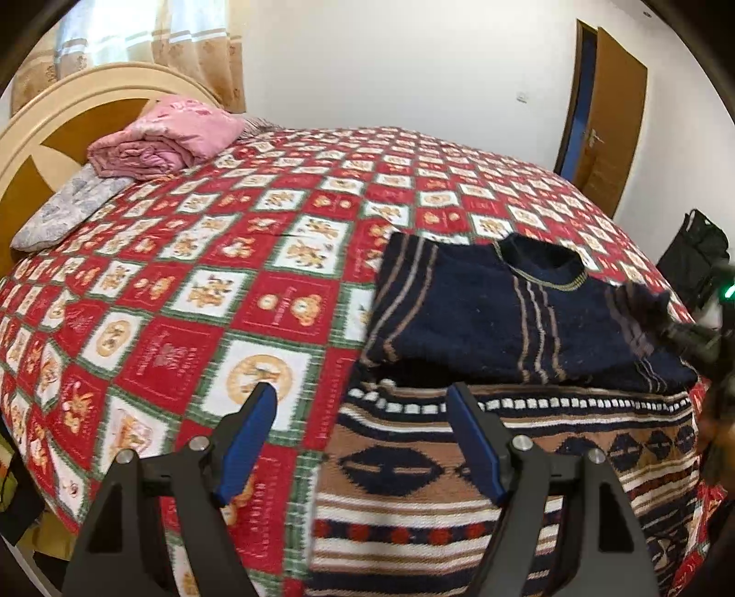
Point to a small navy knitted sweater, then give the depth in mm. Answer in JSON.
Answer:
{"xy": [483, 316], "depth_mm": 242}

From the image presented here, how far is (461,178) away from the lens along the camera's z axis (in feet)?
2.10

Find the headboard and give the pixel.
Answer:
[55, 120]

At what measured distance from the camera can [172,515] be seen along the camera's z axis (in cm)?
12.5

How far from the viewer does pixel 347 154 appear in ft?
2.46

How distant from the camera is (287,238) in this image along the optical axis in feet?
1.22

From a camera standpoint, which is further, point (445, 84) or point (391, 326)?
point (445, 84)

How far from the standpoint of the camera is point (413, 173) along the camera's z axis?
2.067 ft

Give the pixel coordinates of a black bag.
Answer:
[693,256]

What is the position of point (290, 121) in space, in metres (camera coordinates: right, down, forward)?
(-0.532, -1.473, 1.748)

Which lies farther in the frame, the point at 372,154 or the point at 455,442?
the point at 372,154

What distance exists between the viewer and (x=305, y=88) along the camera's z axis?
1.56 metres

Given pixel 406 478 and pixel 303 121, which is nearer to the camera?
pixel 406 478

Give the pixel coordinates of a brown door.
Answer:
[611, 120]

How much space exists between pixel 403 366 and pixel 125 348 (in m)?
0.28

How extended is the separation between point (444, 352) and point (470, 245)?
0.21 metres

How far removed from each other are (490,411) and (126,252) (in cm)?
54.0

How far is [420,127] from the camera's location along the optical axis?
174.3cm

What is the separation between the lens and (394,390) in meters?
0.21

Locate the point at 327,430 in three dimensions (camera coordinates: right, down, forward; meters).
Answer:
(-0.023, 0.085, 0.190)

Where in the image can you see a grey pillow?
(69, 206)

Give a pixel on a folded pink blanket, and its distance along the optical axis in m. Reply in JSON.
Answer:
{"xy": [161, 137], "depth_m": 0.585}

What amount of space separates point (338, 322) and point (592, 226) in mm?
772
